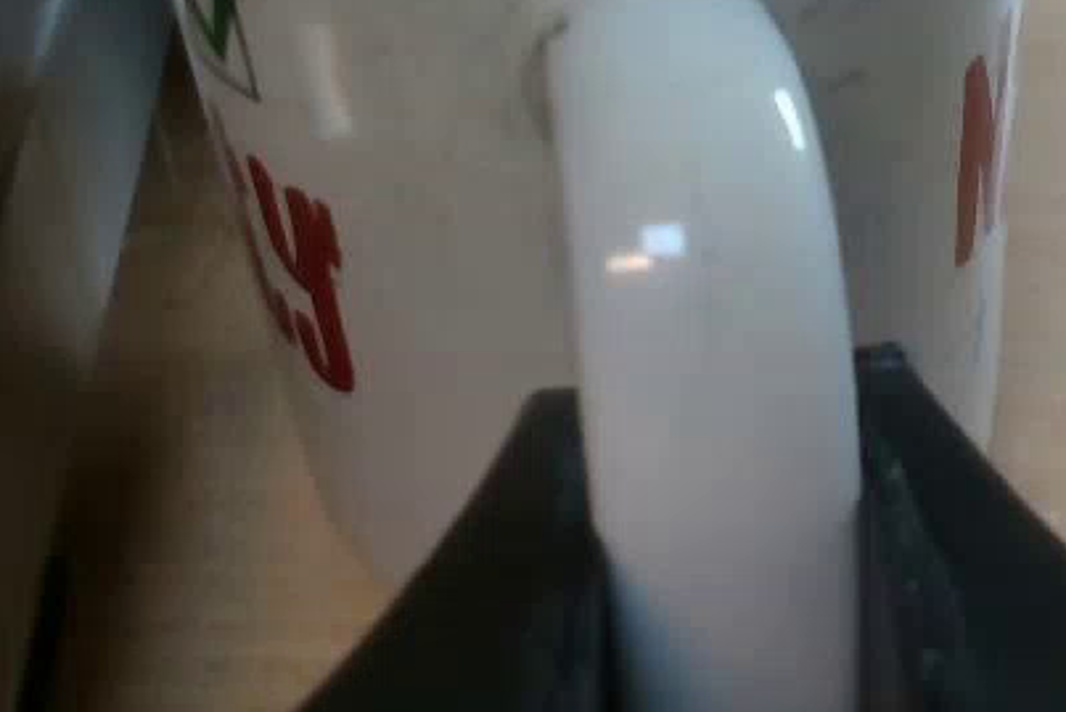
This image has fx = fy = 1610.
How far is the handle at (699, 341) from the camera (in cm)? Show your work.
Real size ≈ 1.6 cm
Edge pixels: (580, 354), (849, 326)
Apparent size = √((849 − 580)² + (354 − 326)²) = 270 px
Distance = focal length × real size ÷ apparent size = 1610 × 1.6 ÷ 270 = 9.5 cm
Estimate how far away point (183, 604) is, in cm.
18.5
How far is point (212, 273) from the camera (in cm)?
21.9
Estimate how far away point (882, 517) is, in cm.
9.1
